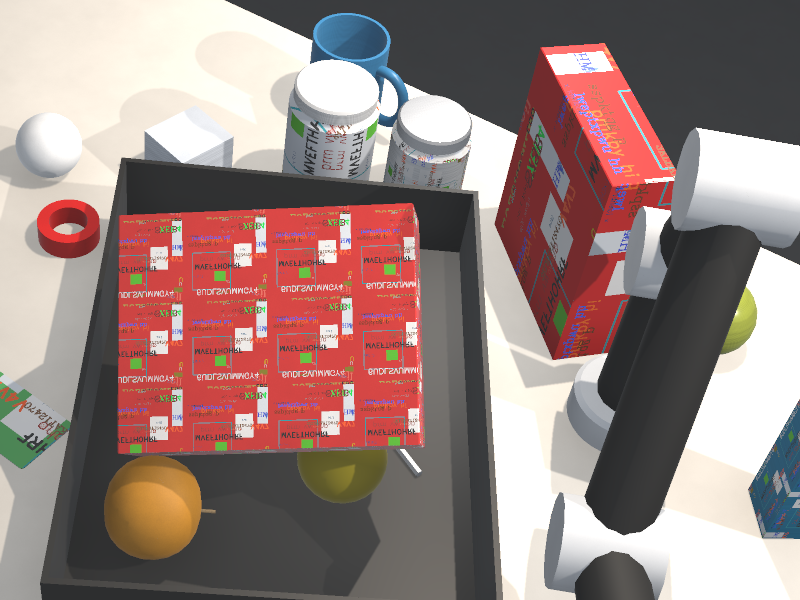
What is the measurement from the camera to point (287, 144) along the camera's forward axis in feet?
3.930

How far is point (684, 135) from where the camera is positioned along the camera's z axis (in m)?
2.553

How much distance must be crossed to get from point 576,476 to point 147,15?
65.7cm

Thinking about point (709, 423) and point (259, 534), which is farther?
point (709, 423)

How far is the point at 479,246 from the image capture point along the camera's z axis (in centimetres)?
113.3

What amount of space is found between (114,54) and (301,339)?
0.535m

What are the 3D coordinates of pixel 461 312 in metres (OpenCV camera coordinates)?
(0.052, 0.011, 1.179)

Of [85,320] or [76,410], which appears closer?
[76,410]

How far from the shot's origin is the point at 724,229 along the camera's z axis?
0.845m

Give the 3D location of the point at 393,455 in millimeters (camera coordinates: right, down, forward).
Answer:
(-5, 120, 1071)

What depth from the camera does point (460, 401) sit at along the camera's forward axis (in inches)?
43.89

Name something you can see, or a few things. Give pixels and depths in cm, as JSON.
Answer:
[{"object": "jar", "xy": [429, 143], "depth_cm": 117.7}]

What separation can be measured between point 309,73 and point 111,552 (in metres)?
0.436

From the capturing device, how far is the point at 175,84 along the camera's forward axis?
1330 mm

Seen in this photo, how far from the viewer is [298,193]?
3.844ft

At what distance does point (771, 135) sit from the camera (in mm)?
2587

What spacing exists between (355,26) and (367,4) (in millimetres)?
1428

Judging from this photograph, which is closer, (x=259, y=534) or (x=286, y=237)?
(x=286, y=237)
